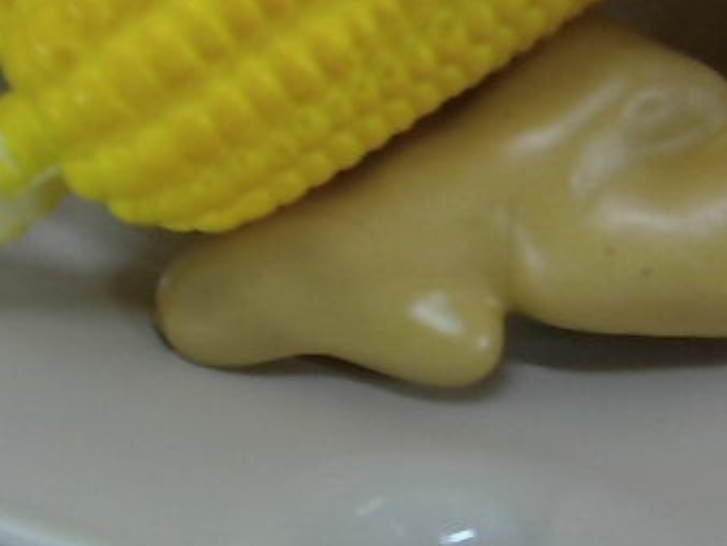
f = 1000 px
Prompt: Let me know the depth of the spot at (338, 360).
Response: approximately 15 cm

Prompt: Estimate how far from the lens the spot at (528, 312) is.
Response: approximately 14 cm

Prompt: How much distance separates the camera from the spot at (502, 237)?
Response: approximately 13 cm

